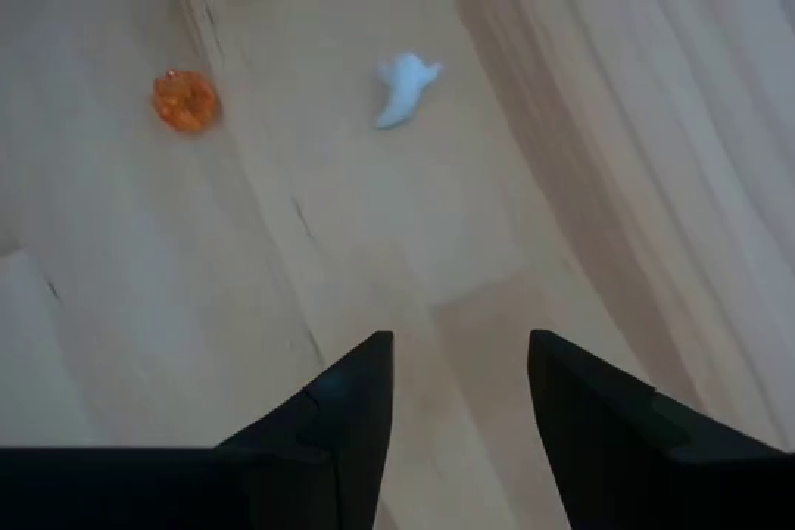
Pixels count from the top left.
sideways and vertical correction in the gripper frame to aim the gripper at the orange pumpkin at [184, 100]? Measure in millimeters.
Shift 105 mm left and 51 mm up.
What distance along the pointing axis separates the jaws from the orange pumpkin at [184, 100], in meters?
0.110 m forward.
